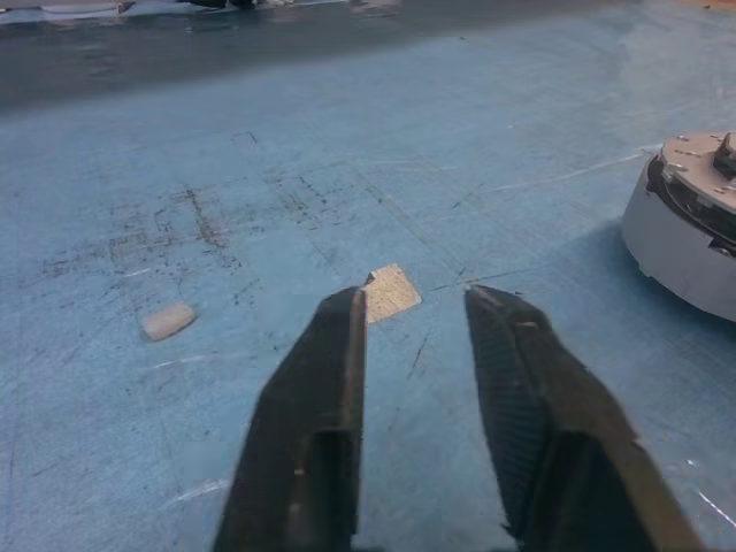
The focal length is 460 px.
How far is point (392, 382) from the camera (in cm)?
14.2
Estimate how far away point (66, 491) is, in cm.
11.7
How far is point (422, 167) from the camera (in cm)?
24.8
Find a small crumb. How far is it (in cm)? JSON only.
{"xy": [167, 320], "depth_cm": 16.3}
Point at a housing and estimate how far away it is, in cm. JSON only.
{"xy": [690, 230], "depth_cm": 14.8}
